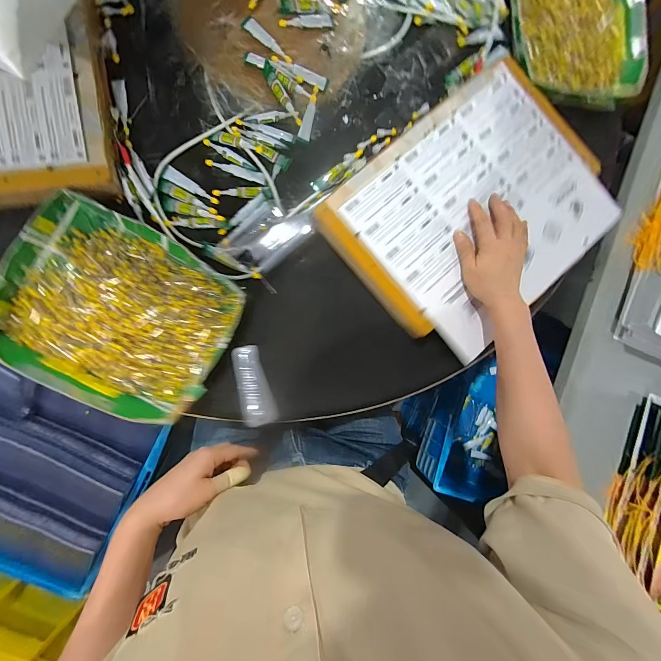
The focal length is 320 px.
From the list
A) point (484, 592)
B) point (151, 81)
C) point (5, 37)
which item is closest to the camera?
point (484, 592)

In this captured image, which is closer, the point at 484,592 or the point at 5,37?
the point at 484,592

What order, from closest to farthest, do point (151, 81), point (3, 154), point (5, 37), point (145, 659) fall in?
1. point (145, 659)
2. point (5, 37)
3. point (3, 154)
4. point (151, 81)

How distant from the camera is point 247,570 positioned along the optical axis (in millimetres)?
207

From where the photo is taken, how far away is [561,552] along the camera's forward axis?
230mm

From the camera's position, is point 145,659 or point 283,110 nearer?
point 145,659

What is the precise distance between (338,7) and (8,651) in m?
1.01

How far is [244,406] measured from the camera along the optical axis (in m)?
0.41

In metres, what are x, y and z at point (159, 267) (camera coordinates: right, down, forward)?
(-0.221, -0.081, 0.409)

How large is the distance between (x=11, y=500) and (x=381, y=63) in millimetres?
886

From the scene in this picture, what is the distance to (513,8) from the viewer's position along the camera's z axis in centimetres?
48.8

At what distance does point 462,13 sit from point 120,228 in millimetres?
596

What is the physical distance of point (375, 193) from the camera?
16.77 inches

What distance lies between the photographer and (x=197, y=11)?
1.443ft

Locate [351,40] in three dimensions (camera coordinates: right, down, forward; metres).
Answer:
(0.032, -0.426, 0.465)

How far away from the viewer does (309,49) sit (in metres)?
0.45

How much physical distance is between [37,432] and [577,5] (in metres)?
1.10

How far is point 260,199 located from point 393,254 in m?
0.19

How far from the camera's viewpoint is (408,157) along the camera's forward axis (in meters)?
0.43

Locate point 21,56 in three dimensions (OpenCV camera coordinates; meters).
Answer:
(-0.251, -0.223, 0.258)

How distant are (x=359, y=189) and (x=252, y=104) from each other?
7.67 inches

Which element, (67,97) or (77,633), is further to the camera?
(67,97)

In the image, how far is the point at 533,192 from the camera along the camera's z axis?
1.501 ft
